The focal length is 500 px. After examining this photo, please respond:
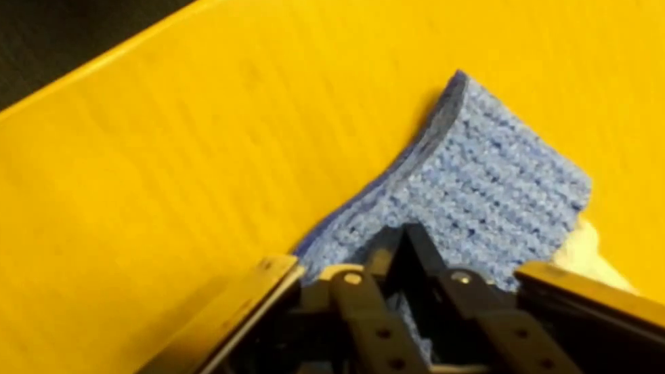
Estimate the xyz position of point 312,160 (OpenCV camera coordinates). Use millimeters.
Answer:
(-7, -9, 169)

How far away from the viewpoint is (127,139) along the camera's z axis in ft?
0.49

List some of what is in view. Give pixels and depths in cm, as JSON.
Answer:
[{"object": "table", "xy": [105, 187], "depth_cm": 15.0}, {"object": "sponge", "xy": [494, 179], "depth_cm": 16.4}]

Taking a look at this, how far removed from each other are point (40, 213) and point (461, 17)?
152 mm

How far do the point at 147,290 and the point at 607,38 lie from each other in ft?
0.63

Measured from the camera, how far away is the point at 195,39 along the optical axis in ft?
0.50

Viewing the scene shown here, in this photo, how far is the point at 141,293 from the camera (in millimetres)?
158

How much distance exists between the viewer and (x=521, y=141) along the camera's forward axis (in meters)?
0.17

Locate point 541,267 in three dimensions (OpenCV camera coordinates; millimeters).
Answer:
(55, 21, 133)

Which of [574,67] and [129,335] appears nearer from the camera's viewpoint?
[129,335]

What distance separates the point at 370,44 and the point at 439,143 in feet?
0.14

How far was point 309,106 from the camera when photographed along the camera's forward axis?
166mm

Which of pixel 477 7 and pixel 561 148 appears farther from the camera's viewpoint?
pixel 561 148

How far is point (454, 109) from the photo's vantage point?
16.4 cm

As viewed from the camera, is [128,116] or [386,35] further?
[386,35]

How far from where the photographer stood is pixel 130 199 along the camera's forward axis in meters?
0.15

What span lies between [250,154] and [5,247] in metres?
0.08

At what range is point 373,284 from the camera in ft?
0.41
